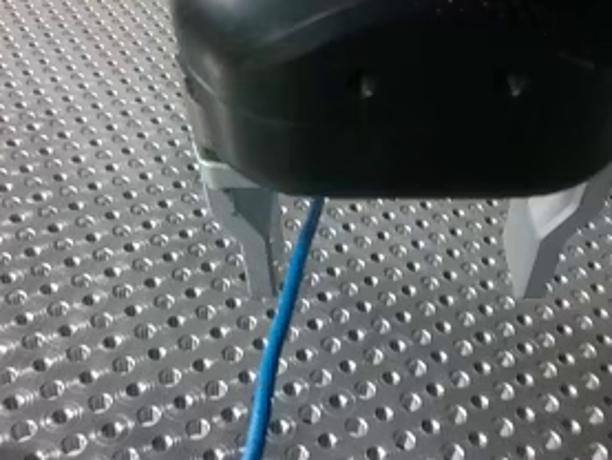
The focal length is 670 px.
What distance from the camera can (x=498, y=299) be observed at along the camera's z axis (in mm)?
343

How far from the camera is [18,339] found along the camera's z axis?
0.945 ft

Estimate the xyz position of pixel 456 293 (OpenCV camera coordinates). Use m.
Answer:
(0.077, 0.032, 0.341)

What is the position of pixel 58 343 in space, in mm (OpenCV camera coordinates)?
(-103, 48, 288)

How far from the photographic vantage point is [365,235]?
0.37m

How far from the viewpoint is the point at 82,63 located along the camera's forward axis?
19.15 inches

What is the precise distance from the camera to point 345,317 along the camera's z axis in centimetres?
32.1

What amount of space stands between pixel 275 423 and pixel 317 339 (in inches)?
1.90

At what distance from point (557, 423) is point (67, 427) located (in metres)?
0.20

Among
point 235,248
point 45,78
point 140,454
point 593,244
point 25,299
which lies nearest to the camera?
point 140,454

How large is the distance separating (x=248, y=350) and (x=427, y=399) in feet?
0.26

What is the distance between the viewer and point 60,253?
13.00 inches

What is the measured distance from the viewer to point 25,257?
1.069 ft

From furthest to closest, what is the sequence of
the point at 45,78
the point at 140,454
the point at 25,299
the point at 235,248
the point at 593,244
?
the point at 45,78
the point at 593,244
the point at 235,248
the point at 25,299
the point at 140,454

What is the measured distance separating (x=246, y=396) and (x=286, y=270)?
0.08m

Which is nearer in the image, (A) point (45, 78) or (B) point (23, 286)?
(B) point (23, 286)

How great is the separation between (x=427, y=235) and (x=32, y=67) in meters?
0.29

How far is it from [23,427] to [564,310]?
25.4 cm

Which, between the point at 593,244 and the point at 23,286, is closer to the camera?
the point at 23,286

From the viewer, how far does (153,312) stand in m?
0.31

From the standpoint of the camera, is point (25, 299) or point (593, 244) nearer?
point (25, 299)

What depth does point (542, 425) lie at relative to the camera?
0.922 feet

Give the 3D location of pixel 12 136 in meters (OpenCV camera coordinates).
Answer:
(-0.171, -0.055, 0.404)
